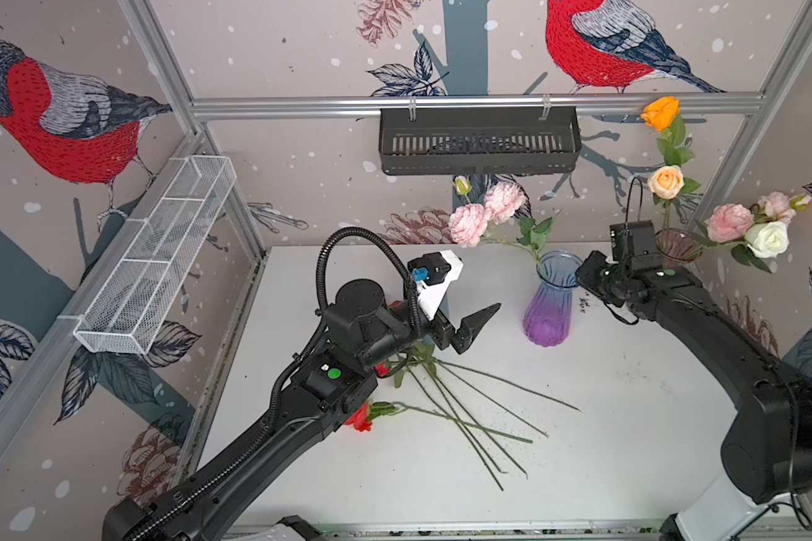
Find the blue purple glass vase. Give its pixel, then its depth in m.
(547, 318), 1.095 m
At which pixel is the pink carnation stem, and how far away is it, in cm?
(731, 222), 82.9 cm
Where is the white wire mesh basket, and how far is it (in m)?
(188, 195), 0.919 m
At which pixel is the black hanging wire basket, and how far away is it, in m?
(441, 144), 1.097 m
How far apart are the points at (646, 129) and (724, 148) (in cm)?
28.6
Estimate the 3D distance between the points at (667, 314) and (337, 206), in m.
0.869
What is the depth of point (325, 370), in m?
0.544
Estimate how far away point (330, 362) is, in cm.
55.4
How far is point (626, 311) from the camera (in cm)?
110.6
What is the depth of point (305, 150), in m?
1.079
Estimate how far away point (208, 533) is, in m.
0.417
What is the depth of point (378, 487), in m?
0.844
